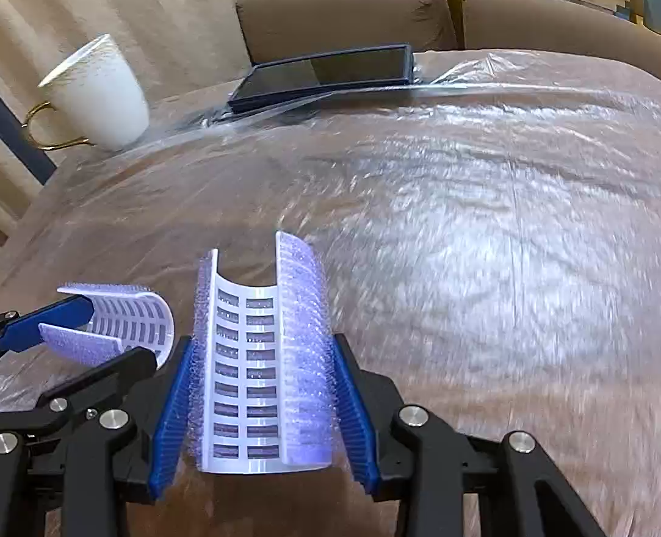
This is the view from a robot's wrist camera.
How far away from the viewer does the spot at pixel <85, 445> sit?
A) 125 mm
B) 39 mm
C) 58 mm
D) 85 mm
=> C
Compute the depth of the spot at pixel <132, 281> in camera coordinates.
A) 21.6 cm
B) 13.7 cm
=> A
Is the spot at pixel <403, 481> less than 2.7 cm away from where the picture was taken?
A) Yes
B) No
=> B
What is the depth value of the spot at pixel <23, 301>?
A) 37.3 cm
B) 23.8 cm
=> B
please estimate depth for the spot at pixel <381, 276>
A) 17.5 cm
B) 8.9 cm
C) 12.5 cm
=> A
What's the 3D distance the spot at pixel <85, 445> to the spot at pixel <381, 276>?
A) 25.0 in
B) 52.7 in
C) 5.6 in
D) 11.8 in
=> C
